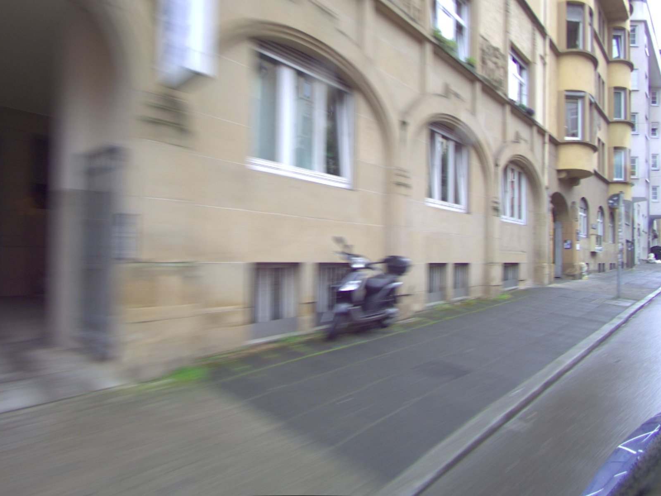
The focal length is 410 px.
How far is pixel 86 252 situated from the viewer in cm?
445

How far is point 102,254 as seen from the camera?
4.16 metres

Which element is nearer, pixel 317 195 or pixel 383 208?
pixel 317 195

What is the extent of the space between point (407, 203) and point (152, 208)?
4711 mm

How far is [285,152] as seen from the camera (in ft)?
18.6

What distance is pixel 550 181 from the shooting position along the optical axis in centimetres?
1460

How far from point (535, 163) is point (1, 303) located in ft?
46.1

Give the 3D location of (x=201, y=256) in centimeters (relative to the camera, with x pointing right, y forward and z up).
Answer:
(-144, 449, -9)

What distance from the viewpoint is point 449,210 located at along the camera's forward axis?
902 centimetres

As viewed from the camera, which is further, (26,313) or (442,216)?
(442,216)

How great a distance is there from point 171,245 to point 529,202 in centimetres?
1224

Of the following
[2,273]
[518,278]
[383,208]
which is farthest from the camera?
[518,278]

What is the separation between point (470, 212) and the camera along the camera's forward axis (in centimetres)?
982

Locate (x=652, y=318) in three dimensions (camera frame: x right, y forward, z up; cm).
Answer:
(665, 901, -140)

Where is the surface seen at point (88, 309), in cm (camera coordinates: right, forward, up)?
(-268, 437, -65)

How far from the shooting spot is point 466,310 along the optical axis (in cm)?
838

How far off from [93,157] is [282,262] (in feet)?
8.37

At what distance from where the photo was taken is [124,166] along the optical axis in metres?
4.00

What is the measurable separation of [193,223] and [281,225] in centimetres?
131

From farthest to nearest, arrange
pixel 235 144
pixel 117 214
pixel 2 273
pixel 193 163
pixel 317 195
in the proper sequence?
pixel 2 273 > pixel 317 195 > pixel 235 144 > pixel 193 163 > pixel 117 214

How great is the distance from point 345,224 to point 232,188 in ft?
6.95

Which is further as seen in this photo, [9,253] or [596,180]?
[596,180]

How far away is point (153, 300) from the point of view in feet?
12.7
